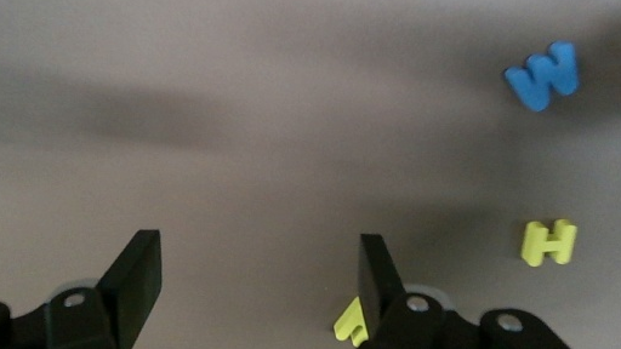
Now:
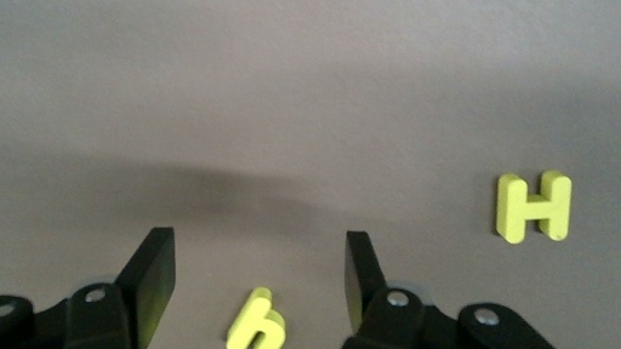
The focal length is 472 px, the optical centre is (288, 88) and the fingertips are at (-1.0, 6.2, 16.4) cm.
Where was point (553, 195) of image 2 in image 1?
[562, 236]
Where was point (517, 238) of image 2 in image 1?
[536, 263]
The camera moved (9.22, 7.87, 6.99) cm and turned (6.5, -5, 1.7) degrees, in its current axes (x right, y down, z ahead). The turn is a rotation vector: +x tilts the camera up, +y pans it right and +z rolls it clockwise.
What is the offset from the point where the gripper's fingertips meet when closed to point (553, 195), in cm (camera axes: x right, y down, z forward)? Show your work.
Same point in image 1: (562, 236)
Lens distortion: small
Corrected for the turn = (562, 236) rotated by (-6.5, 5, -1.7) degrees = (640, 298)
Disparity in y = 298 - 195 = 103 px
Pixels from centre = 298 - 88 = 210 px
Depth = (focal length × move down - pixels from centre × move ahead) / disparity = (472 × 7.87 - 210 × 6.99) / 103 = (3714.64 - 1467.9) / 103 = 2246.74 / 103 = 21.8 cm
Right of the camera = (x - centre x) × depth / focal length = (553 - 288) × 21.8 / 472 = 12.2 cm
Down from the camera = (y - centre y) × depth / focal length = (195 - 88) × 21.8 / 472 = 4.9 cm
From the fingertips = (right, down, depth) - fingertips = (12.2, 4.9, 21.8) - (-1.0, 6.2, 16.4) = (13.2, -1.3, 5.4) cm
Would closing now pinch that exact spot? no
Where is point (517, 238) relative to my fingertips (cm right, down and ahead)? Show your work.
Same point in image 1: (536, 263)
Lens distortion: small
Corrected for the turn = (536, 263) rotated by (-6.5, 5, -1.7) degrees = (613, 330)
Disparity in x = 613 - 517 = 96 px
Pixels from centre = 613 - 288 = 325 px
Depth = (focal length × move right - pixels from centre × move ahead) / disparity = (472 × 9.22 - 325 × 6.99) / 96 = (4351.84 - 2271.75) / 96 = 2080.09 / 96 = 21.7 cm
Right of the camera = (x - centre x) × depth / focal length = (517 - 288) × 21.7 / 472 = 10.5 cm
Down from the camera = (y - centre y) × depth / focal length = (238 - 88) × 21.7 / 472 = 6.9 cm
From the fingertips = (right, down, depth) - fingertips = (10.5, 6.9, 21.7) - (-1.0, 6.2, 16.4) = (11.5, 0.7, 5.3) cm
Would closing now pinch that exact spot? no
